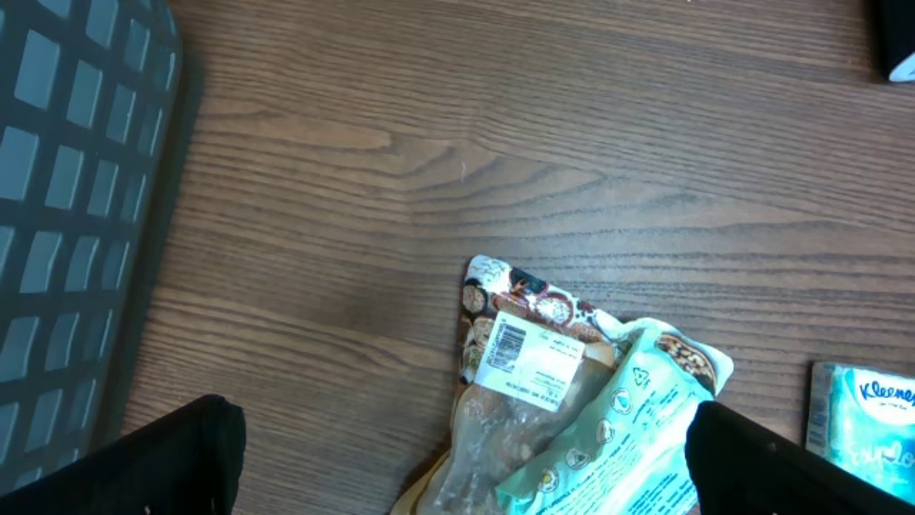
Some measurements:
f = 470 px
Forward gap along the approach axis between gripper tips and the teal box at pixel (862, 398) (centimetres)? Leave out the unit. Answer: 12
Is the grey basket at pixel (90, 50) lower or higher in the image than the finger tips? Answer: higher
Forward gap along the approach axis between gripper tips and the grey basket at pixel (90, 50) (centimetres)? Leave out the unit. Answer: 14
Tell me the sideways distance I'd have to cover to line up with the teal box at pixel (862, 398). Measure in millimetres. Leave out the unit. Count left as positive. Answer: -215
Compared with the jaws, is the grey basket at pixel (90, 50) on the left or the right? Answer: left
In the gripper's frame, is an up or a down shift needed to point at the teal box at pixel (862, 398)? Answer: down
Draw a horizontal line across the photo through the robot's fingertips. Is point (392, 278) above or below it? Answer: above
